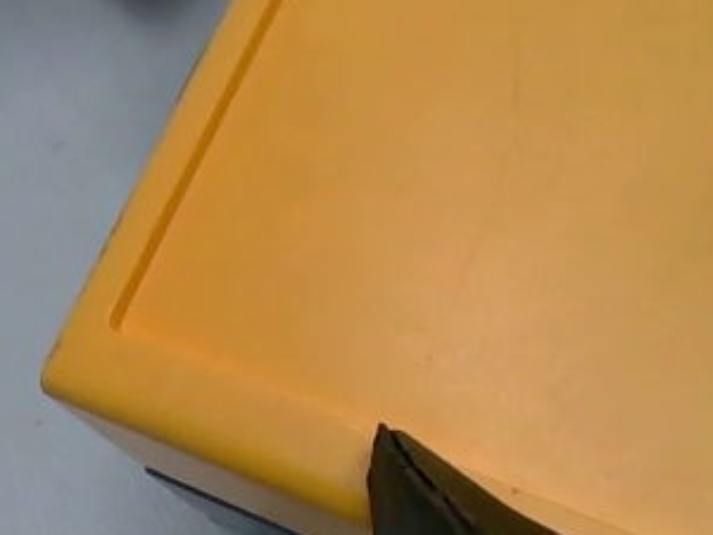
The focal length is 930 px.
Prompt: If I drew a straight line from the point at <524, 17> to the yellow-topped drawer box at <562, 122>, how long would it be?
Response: about 24 millimeters

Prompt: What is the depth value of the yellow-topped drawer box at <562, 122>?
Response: about 181 millimeters

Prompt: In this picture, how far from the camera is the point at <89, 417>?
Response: about 166 millimeters

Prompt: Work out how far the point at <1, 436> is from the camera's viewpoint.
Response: about 401 millimeters

